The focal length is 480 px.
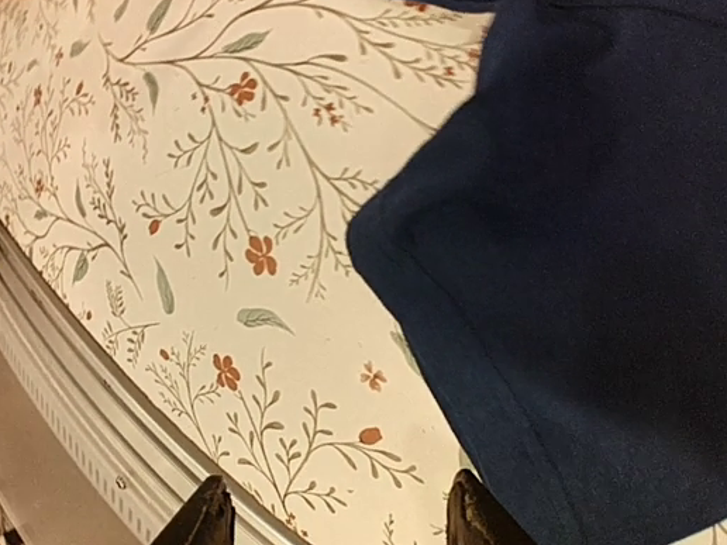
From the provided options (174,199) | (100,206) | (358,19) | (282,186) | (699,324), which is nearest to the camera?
(699,324)

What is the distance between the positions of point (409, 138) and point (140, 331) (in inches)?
7.51

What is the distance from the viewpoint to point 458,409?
0.161m

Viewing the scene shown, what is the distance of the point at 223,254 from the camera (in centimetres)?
21.2

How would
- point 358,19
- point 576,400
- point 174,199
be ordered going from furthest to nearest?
point 174,199 > point 358,19 > point 576,400

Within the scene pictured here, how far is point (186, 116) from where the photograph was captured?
0.215m

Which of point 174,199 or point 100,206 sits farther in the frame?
point 100,206

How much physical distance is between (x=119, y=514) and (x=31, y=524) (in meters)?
0.331

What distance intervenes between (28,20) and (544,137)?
442mm

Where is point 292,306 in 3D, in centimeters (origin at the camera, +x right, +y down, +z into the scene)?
(-2.9, 1.4, 19.5)

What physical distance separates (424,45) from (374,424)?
0.466ft

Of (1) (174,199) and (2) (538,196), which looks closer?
(2) (538,196)

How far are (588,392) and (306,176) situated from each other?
0.421 ft

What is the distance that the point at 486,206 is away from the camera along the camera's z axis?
0.142m

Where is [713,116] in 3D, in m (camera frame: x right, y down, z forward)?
(0.101, -0.043, 0.107)

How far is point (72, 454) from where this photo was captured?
334 millimetres

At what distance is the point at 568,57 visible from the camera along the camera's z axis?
122mm

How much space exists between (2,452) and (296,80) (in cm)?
63.1

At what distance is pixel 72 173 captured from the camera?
28.1 centimetres

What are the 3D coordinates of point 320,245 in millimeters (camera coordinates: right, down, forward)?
(-17, -10, 185)

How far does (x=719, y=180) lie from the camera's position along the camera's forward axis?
0.109m

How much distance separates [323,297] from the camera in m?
0.187

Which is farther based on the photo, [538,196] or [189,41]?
[189,41]
